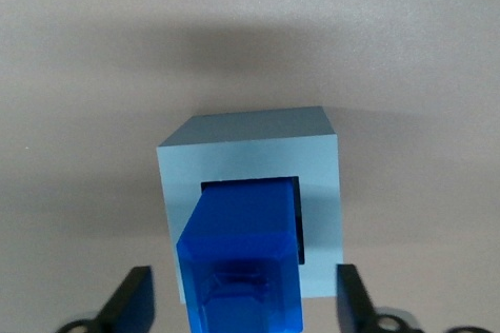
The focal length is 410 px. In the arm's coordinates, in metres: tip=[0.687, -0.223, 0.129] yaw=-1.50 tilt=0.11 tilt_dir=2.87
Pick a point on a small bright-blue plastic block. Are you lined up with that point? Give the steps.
Small bright-blue plastic block: pixel (237, 246)
Spot straight below the gripper: (247, 269)
Error right in the picture ≈ -0.003 m
Error up in the picture ≈ 0.010 m
Picture right, in the arm's axes = (cos(yaw), sin(yaw)) = (cos(-1.50), sin(-1.50)) = (0.071, -0.997)
Picture up, in the arm's axes = (-sin(yaw), cos(yaw)) = (0.997, 0.071)
Move = error right × picture right + error up × picture up = -0.003 × (0.071, -0.997) + 0.010 × (0.997, 0.071) = (0.010, 0.004) m
Goal = tip + move = (0.687, -0.223) + (0.010, 0.004) = (0.697, -0.219) m
Distance to move = √(0.010² + 0.004²) = 0.011 m
Lined up (within 0.02 m)? 0.011 < 0.02, so yes
